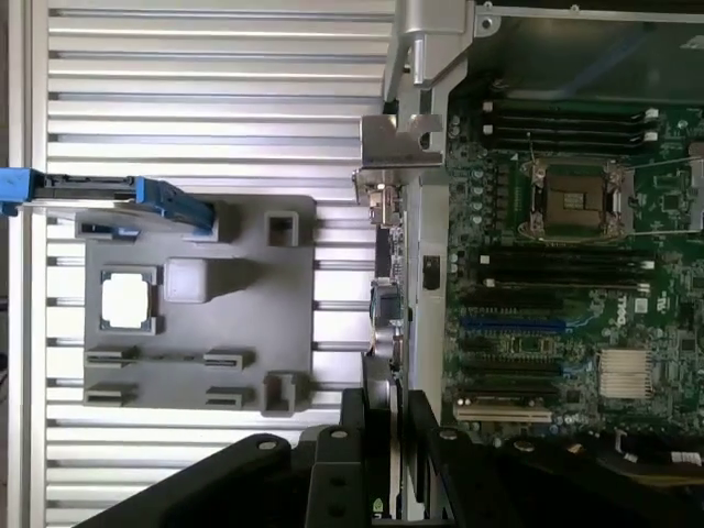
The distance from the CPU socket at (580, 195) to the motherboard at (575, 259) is 58 mm.
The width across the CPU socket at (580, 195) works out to 85 mm.
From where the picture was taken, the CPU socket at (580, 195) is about 392 mm away.
